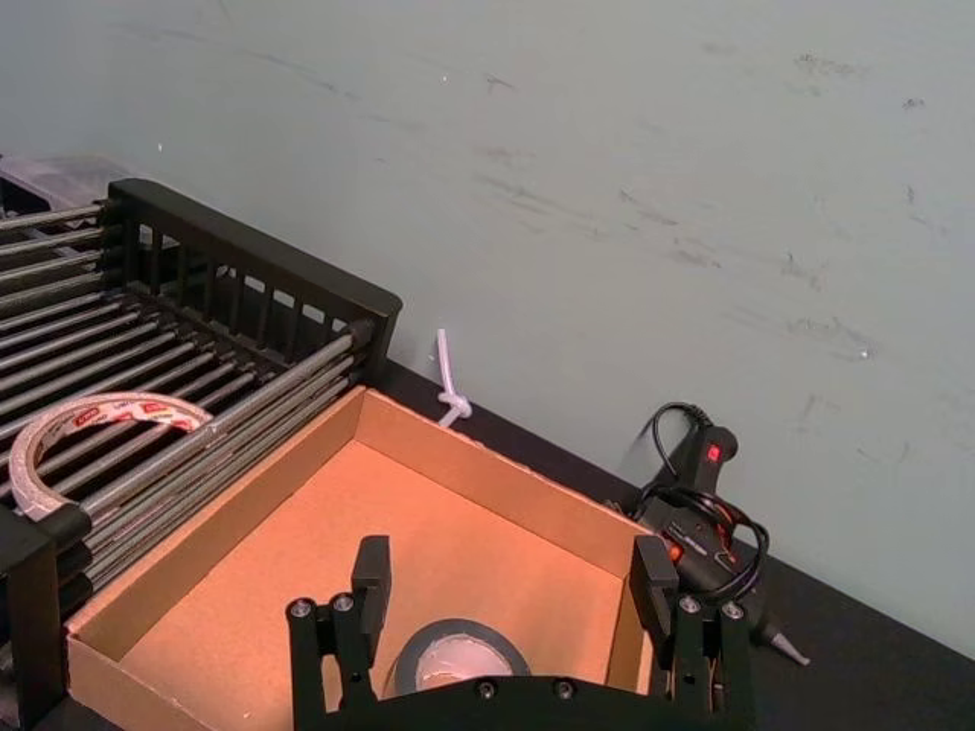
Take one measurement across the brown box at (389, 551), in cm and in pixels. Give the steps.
Real size: about 25.1 cm
Edge pixels: (113, 583), (631, 524)
Size in the image = sqrt((631 - 113)^2 + (583 - 524)^2) = 521 px
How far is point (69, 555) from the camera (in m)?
0.193
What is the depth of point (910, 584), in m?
0.403
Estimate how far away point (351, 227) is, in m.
0.464
